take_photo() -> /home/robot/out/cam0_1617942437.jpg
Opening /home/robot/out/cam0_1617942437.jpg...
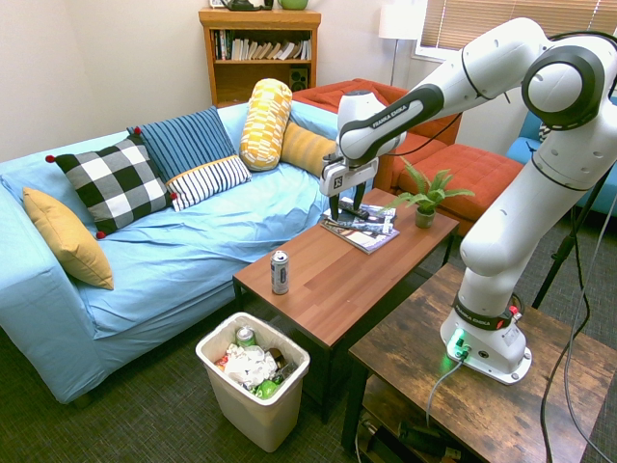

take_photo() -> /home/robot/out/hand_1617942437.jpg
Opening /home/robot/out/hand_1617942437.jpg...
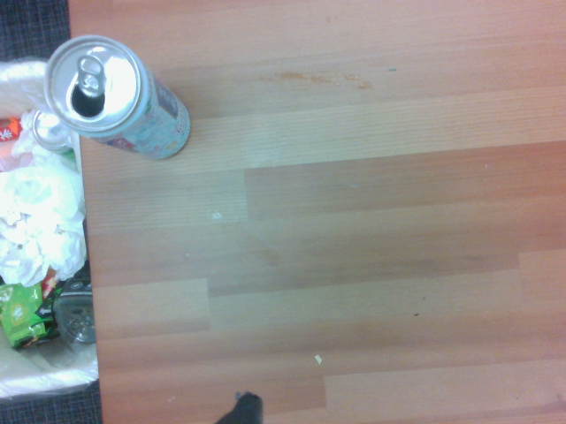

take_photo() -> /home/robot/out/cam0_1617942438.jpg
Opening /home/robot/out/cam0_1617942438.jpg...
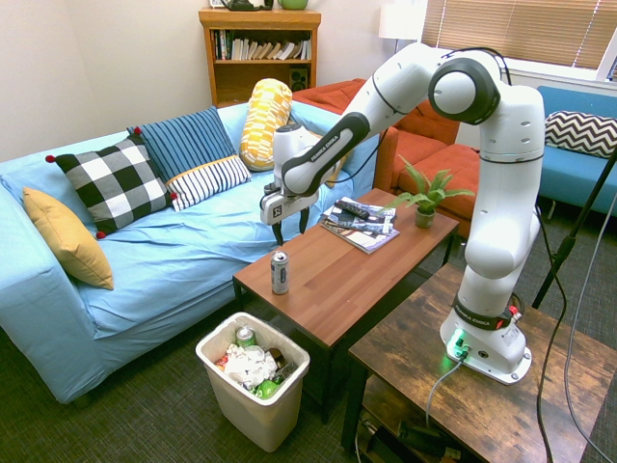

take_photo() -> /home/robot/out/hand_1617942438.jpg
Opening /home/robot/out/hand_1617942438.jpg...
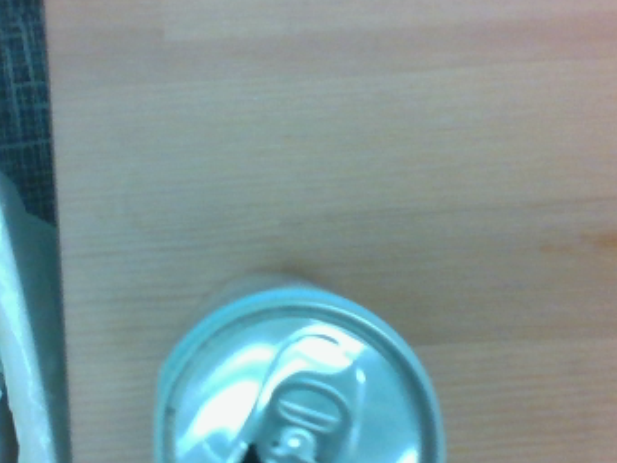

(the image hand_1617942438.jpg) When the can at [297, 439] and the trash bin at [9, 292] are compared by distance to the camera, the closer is the can.
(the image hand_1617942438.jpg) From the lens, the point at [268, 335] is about 0.200 m away.
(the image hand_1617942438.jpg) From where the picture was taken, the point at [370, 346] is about 0.203 m away.
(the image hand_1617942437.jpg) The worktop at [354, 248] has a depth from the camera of 0.437 m.
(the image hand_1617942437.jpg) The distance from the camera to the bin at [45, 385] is 0.501 m.
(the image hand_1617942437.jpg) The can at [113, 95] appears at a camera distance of 0.299 m.
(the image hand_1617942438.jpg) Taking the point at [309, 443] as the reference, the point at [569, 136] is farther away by 0.154 m.
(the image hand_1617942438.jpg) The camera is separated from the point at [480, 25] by 0.350 m.
